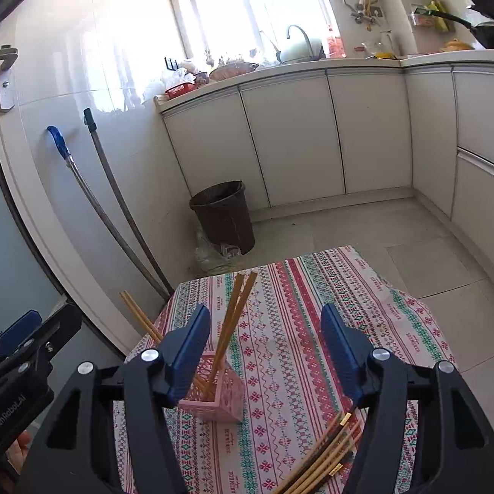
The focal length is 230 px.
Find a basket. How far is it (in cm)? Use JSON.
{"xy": [182, 88], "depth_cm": 92.4}
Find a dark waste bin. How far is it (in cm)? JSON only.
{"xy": [220, 206], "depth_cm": 90.7}
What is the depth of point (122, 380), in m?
0.062
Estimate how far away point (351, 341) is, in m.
0.083
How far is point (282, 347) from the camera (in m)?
0.362
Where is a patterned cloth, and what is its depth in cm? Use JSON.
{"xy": [277, 354], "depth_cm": 35.6}
